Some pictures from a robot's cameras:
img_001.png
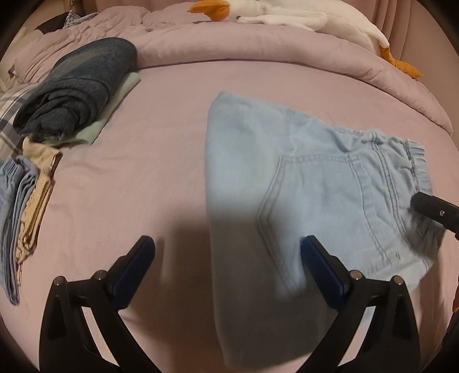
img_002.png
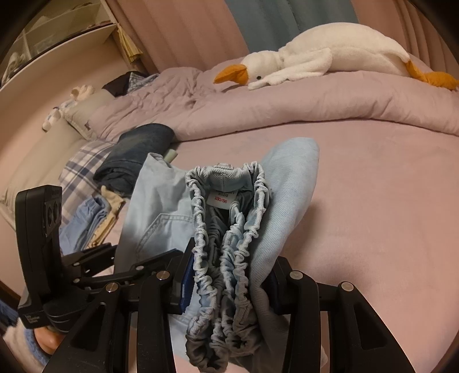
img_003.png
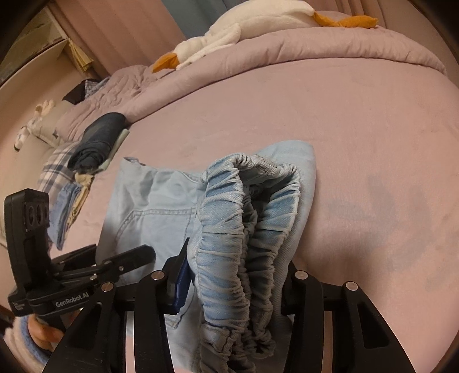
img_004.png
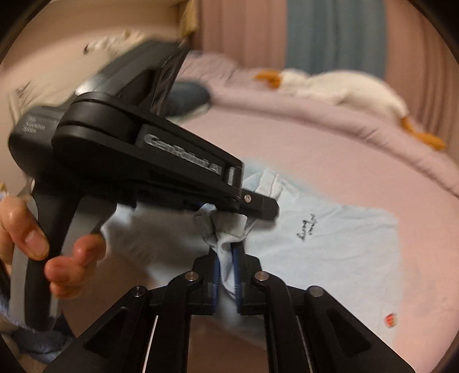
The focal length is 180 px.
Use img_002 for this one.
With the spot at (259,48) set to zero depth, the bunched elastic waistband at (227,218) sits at -691 mm.
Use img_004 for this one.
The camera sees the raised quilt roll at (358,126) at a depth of 365 mm.
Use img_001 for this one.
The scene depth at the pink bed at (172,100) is 209 mm.
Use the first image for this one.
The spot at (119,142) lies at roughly 176 mm from the camera.
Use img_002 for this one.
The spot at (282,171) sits 107 mm from the camera.
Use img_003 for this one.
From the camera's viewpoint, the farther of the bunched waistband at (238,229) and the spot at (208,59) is the spot at (208,59).
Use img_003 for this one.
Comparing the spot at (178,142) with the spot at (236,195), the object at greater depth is the spot at (178,142).
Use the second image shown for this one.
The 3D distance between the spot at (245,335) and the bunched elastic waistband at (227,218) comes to 72 mm.
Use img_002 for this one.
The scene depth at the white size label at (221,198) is 109 mm.
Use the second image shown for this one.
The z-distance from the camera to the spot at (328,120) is 261 mm.
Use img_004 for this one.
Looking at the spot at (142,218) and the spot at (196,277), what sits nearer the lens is the spot at (196,277).
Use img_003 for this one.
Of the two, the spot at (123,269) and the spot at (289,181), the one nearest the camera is the spot at (289,181).
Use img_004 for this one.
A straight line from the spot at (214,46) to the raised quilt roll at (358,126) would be 1206 mm long.
